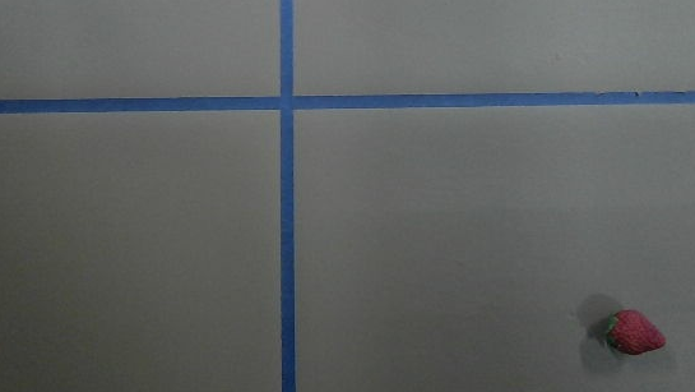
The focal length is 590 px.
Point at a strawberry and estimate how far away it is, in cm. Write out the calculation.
Position in the image: (633, 335)
Endpoints: (607, 332), (659, 332)
Apparent span = 659 − 607 = 52 px
True span ≈ 3.5 cm
Distance = focal length × true span ÷ apparent span = 590 × 3.5 ÷ 52 = 39.7 cm
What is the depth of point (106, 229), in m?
0.429
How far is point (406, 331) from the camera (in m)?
0.429
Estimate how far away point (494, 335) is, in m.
0.430
